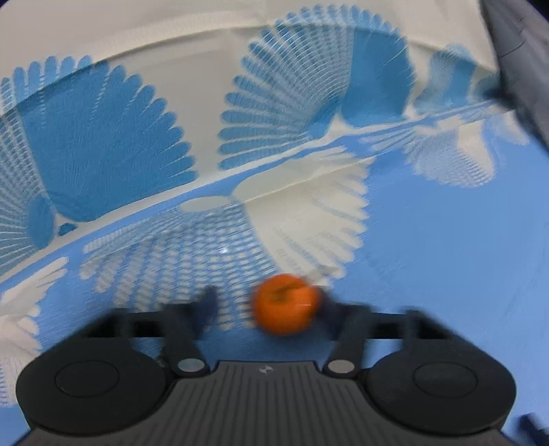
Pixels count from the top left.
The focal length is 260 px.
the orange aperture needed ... 1.4 inches
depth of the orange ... 5.3 inches
